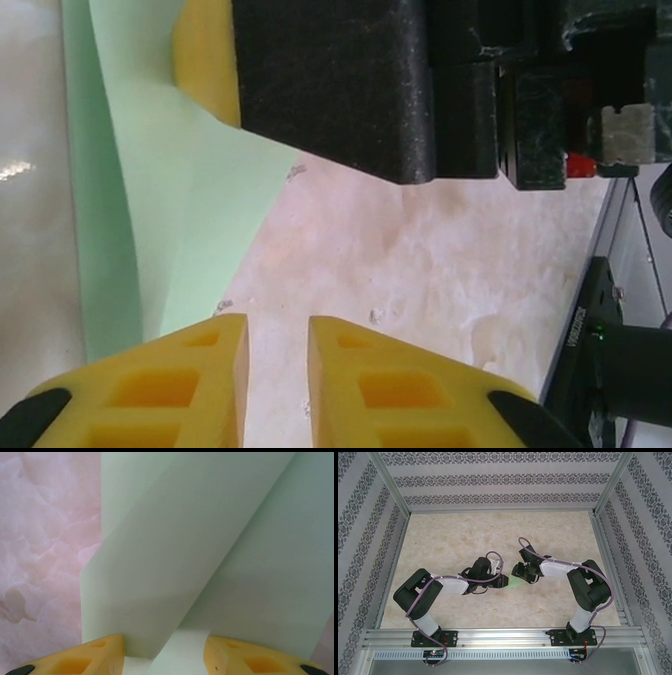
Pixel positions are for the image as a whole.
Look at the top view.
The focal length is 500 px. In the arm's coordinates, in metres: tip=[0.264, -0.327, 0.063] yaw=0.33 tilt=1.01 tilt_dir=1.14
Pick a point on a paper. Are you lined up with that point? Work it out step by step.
Paper: pixel (132, 178)
Where the gripper would land if it went straight down: (137, 318)
Gap right in the image ≈ -0.004 m
Gap up in the image ≈ 0.035 m
Image right, in the arm's axes = (cos(yaw), sin(yaw)) = (cos(0.33), sin(0.33)) = (0.946, 0.324)
Image up, in the arm's axes = (-sin(yaw), cos(yaw)) = (-0.324, 0.946)
Move = gap right × image right + gap up × image up = -0.004 × (0.946, 0.324) + 0.035 × (-0.324, 0.946) = (-0.015, 0.032) m
Target = tip + move = (0.264, -0.327) + (-0.015, 0.032) = (0.249, -0.295) m
Distance to move = √((-0.015)² + 0.032²) = 0.035 m
Lined up (within 0.02 m)? 0.035 ≥ 0.02, so no
